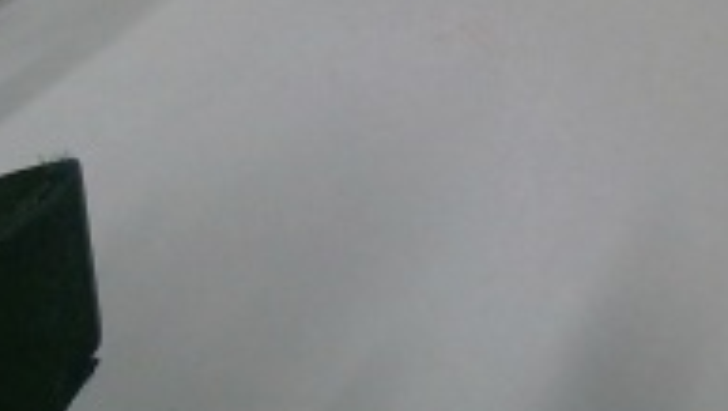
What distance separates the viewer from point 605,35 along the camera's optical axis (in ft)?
0.655

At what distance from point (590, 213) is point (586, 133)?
0.85 inches

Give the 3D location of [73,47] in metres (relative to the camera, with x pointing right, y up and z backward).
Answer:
(-0.066, 0.036, -0.189)

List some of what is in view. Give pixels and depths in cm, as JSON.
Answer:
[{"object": "white mat", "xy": [601, 62], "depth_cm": 19.4}]

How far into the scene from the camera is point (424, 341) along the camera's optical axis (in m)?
0.152

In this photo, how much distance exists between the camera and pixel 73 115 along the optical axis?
0.178 m

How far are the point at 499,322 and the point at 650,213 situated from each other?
0.142 ft

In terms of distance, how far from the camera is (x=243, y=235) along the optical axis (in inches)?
6.42

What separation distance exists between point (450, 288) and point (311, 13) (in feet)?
0.263

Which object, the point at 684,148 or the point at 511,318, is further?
the point at 684,148

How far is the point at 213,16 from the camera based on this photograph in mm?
196

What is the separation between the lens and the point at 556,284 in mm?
160

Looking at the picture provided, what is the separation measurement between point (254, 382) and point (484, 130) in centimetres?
7.4

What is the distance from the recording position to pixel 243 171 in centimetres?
17.1

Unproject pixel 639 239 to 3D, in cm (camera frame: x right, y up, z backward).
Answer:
(5.7, -0.7, -16.7)

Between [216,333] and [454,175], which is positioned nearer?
[216,333]

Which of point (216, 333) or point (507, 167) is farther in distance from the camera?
point (507, 167)

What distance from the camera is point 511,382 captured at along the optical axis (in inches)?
5.84
